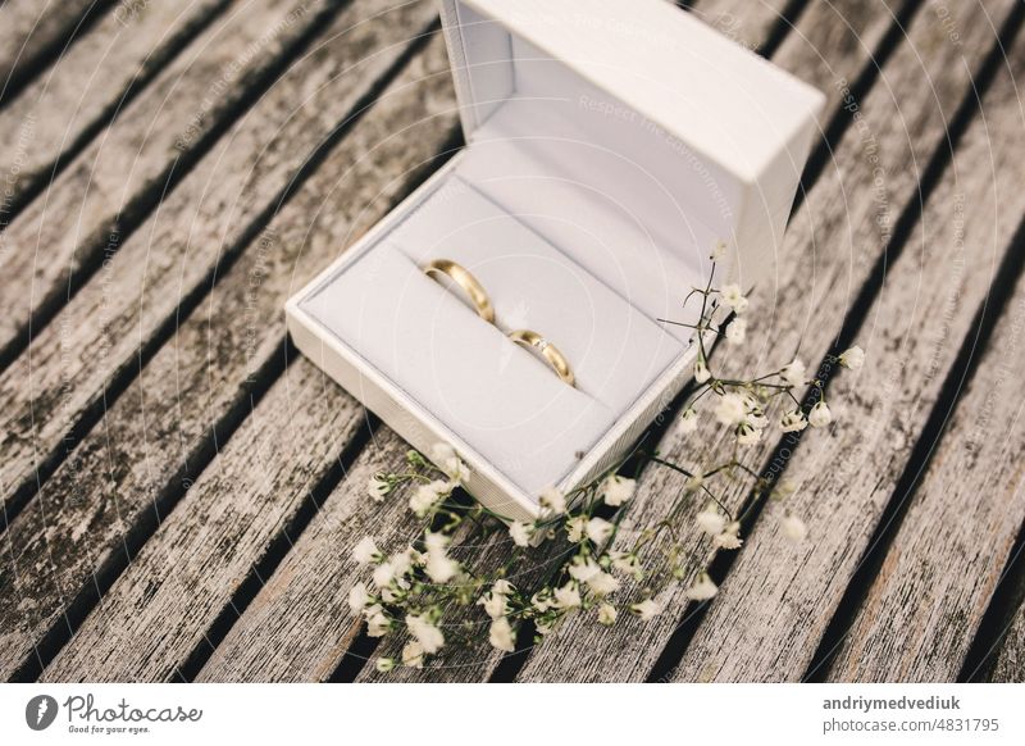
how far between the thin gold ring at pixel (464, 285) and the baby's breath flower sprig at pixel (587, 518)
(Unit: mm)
72 mm
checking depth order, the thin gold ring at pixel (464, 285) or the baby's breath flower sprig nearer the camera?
The baby's breath flower sprig
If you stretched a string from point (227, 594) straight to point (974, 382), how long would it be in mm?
199 mm
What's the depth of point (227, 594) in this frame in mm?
283 mm
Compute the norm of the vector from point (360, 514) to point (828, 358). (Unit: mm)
129 mm
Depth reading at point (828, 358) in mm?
306 mm
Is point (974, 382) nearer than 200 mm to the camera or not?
No
